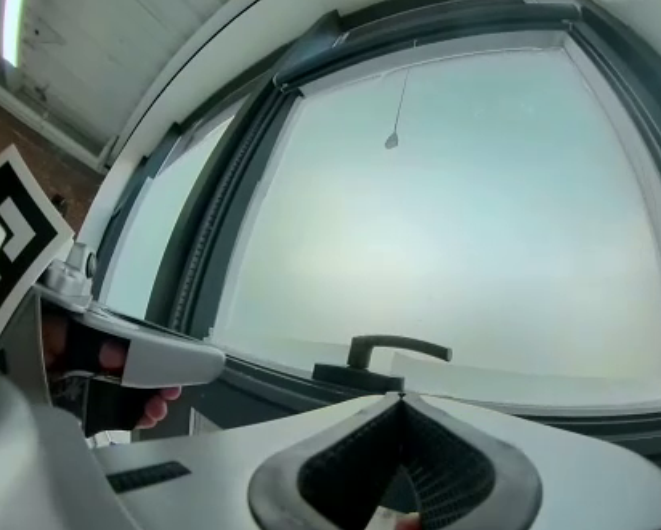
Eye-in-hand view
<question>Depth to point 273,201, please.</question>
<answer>Looks like 22.1 inches.</answer>
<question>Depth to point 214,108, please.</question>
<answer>Looks like 62.8 inches.</answer>
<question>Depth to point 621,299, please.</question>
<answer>Looks like 5.6 inches.</answer>
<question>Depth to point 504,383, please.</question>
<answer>Looks like 7.7 inches.</answer>
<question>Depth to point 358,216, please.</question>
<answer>Looks like 15.8 inches.</answer>
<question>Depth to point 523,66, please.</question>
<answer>Looks like 13.3 inches.</answer>
